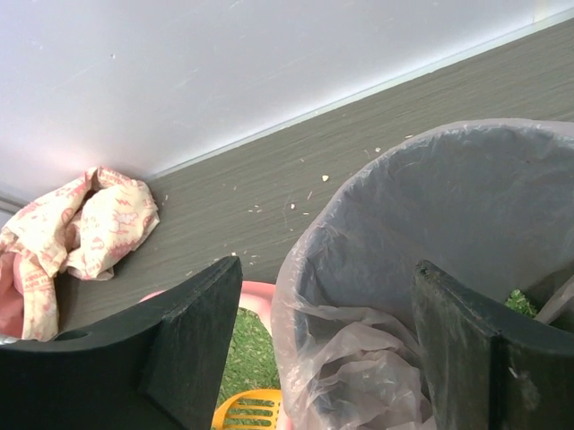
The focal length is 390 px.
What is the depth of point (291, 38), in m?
0.551
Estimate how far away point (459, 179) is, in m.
0.280
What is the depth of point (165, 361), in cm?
8.3
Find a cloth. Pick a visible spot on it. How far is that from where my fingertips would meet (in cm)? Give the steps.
Where the fingertips would meet: at (323, 267), depth ≈ 14.9 cm
Cloth: at (75, 230), depth ≈ 69.0 cm
Ahead = object depth − fingertip depth = 69.0 − 14.9 = 54.1 cm
Right of the fingertips ≈ -45.6 cm
Down from the fingertips ≈ 0.1 cm
Distance = √(ahead² + right² + down²) = √(54.1² + (-45.6)² + 0.1²) = 70.8 cm
